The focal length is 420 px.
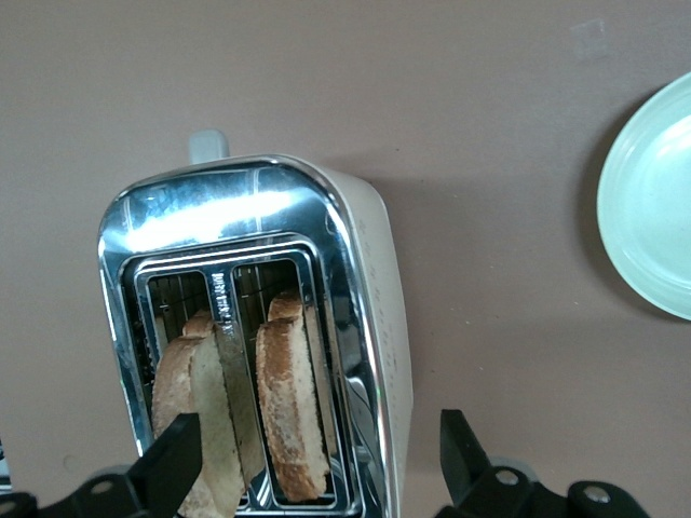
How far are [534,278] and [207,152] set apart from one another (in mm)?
283

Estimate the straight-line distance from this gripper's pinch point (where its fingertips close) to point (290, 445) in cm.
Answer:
3.3

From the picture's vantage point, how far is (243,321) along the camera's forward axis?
0.740 feet

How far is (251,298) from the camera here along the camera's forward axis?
8.96 inches

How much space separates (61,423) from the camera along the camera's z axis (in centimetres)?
48.0

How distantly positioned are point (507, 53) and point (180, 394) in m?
0.347

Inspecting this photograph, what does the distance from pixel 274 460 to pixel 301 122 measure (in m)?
0.290

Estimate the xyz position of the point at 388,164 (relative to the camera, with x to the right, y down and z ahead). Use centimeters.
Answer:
(3.5, -8.8, 37.2)

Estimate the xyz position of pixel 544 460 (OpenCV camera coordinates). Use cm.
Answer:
(18.1, 18.2, 38.4)

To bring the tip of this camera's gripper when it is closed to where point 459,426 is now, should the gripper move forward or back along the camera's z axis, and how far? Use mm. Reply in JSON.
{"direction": "back", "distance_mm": 30}

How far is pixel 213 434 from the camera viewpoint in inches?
8.13

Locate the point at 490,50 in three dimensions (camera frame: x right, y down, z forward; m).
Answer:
(0.117, -0.177, 0.344)

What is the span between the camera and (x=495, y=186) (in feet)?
1.175

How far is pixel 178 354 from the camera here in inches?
7.92

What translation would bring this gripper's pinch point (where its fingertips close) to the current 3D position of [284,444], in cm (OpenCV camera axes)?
(-1.8, 1.8, 2.2)

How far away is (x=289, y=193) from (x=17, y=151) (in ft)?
1.335

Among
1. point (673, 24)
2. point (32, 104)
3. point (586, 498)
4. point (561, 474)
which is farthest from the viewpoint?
point (32, 104)

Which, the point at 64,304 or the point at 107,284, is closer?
the point at 107,284

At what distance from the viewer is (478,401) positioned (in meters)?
0.387

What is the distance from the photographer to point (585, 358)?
14.34 inches

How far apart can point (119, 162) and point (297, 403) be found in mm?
354

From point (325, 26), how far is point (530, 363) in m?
0.350

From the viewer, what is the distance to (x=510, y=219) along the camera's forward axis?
36.0 cm

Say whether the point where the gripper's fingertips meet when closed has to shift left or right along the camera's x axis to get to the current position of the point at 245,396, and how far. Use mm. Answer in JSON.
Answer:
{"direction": "left", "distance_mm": 47}

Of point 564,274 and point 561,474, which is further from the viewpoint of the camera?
point 561,474

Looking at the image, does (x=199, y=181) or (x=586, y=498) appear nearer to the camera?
(x=586, y=498)

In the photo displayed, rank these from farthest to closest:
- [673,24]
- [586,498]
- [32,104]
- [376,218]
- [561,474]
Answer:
[32,104] → [561,474] → [673,24] → [376,218] → [586,498]
